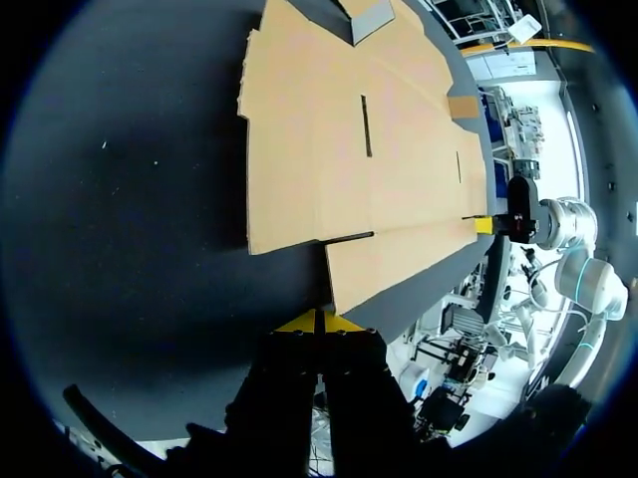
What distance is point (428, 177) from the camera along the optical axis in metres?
0.17

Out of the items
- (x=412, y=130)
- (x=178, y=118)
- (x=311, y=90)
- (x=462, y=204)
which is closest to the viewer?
(x=178, y=118)

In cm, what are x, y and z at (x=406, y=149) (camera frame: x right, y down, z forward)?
(6.6, -6.5, 14.5)

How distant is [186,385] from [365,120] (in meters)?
0.18

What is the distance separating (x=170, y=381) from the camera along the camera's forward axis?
61 millimetres

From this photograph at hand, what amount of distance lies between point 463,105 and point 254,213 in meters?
0.31

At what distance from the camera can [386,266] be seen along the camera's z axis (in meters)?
0.13

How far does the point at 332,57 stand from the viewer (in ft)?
0.32

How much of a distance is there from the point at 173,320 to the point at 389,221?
0.13 metres

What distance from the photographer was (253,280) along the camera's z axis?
86 millimetres

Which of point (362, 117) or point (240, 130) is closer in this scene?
point (240, 130)

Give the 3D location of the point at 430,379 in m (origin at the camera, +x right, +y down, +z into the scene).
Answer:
(1.959, 2.626, 2.709)

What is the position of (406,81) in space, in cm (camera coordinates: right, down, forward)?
(8.0, -14.3, 14.7)

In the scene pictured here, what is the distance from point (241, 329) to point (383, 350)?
0.06 meters

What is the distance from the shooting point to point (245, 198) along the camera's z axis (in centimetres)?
8.2

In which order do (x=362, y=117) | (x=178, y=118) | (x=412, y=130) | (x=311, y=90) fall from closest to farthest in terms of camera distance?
(x=178, y=118), (x=311, y=90), (x=362, y=117), (x=412, y=130)

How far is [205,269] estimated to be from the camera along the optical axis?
0.07 metres

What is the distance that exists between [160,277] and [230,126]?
67 mm

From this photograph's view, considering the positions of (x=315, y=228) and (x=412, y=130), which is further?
(x=412, y=130)

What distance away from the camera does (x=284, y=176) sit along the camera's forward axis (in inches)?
3.37

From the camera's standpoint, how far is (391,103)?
13.1cm

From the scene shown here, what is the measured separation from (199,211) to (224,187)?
0.01 m

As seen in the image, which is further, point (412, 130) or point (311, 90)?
point (412, 130)
